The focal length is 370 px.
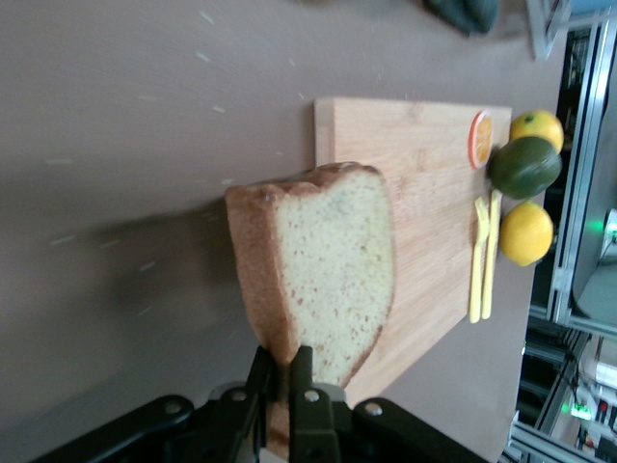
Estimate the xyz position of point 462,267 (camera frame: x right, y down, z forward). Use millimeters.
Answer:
(165, 38, 406)

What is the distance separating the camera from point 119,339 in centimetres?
16.5

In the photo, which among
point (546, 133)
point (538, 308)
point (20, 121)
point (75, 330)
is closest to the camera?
point (20, 121)

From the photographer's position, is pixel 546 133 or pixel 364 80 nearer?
pixel 364 80

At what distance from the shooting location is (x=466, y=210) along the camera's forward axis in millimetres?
388

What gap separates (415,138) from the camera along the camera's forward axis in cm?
29.0

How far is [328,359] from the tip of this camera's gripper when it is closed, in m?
0.020

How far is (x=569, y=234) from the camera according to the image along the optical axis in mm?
1199

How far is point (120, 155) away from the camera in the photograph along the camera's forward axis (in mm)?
153

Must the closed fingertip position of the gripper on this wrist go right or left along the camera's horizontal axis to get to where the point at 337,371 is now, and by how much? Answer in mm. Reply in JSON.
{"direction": "right", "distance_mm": 24}

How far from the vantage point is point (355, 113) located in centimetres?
23.3

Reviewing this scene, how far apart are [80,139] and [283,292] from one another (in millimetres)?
98

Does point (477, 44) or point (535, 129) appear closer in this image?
point (477, 44)

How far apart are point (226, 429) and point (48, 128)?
4.75 inches

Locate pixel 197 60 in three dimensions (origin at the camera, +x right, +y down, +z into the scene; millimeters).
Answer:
(-52, -79, 169)

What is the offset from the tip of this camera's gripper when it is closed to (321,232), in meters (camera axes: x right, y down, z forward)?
(0.016, -0.060, 0.001)

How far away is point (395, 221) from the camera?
0.948 feet

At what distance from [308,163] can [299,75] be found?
5.1cm

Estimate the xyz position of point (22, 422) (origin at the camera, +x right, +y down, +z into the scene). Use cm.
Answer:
(-11.1, 7.3, 14.3)

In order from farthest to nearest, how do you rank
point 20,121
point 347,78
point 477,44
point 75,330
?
1. point 477,44
2. point 347,78
3. point 75,330
4. point 20,121

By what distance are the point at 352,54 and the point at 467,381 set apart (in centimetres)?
48.5

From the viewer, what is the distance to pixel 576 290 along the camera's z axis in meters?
1.281

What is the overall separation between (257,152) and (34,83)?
0.101m

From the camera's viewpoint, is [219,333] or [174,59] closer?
[174,59]

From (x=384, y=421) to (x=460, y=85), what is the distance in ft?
1.154

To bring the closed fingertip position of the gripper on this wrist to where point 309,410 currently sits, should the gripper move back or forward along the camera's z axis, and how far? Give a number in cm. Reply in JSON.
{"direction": "back", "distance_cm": 5.4}

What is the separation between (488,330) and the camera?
0.570 metres
